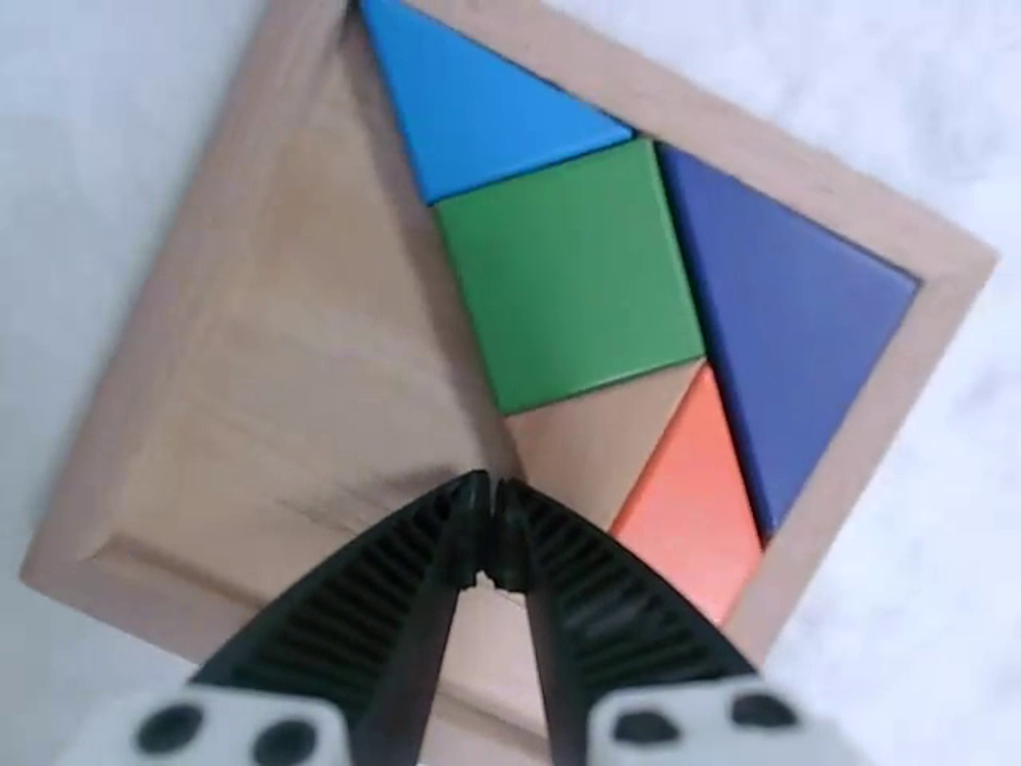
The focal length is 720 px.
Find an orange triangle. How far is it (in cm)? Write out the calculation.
Location: (694, 511)
Edge pixels: (649, 459), (753, 519)
Apparent span = sqrt((753 - 649)^2 + (519 - 459)^2) = 120 px
Physical span: about 2.1 cm
Distance from the camera = focal length * physical span / apparent span = 720 * 2.1 / 120 = 12.6 cm
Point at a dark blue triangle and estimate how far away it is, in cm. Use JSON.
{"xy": [790, 342], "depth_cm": 12.0}
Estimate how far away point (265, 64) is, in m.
0.12
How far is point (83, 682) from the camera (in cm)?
13.5
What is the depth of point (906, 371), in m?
0.12
